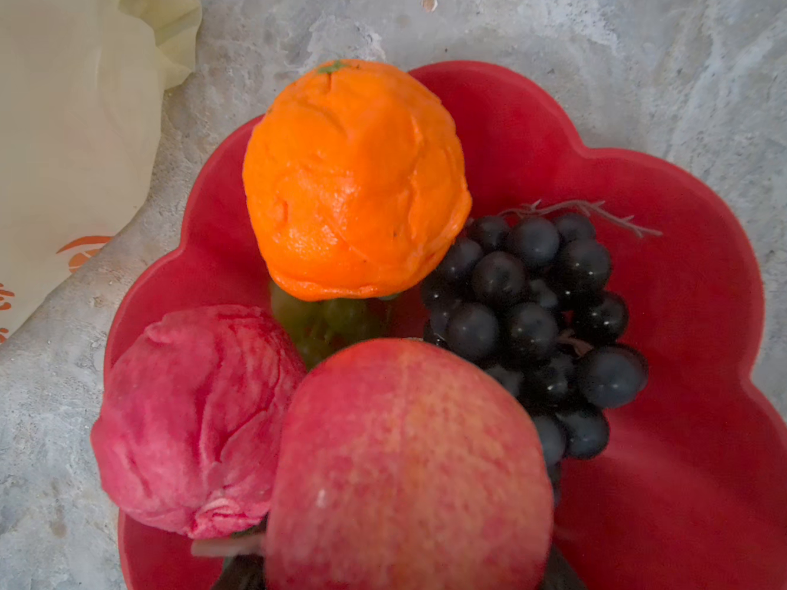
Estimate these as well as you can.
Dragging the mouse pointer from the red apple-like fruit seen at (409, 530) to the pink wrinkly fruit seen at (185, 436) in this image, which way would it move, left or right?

left

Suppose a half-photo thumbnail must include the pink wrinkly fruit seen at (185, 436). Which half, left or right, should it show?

left

